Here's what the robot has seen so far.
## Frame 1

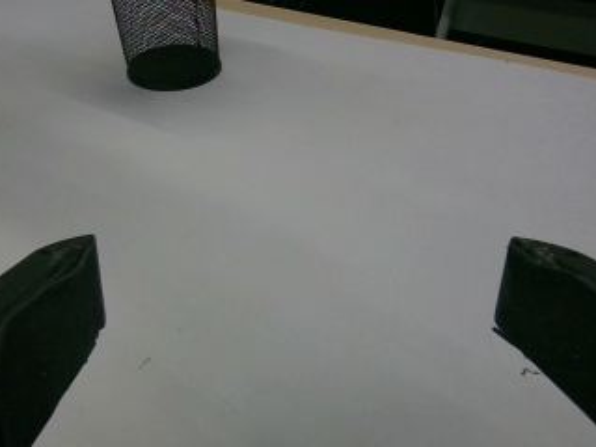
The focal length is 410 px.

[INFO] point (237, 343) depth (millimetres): 171
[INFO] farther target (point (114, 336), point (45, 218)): point (45, 218)
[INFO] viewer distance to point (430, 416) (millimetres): 155
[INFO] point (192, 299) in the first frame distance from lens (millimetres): 185
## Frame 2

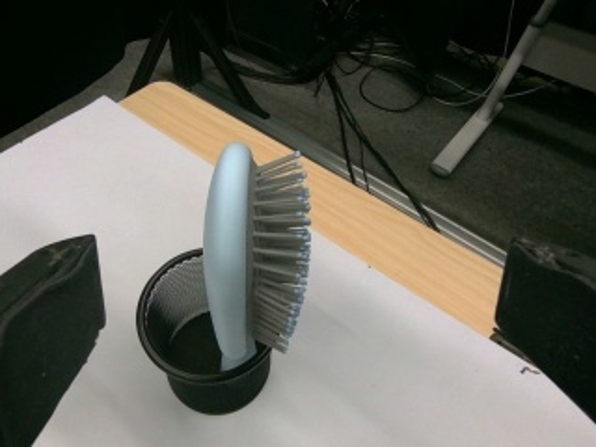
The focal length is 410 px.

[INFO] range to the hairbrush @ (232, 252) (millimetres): 137
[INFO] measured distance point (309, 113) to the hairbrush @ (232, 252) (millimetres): 1479
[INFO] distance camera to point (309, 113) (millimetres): 1550
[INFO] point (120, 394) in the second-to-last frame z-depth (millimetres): 152
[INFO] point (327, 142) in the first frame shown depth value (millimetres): 280
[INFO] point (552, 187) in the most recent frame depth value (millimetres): 1434
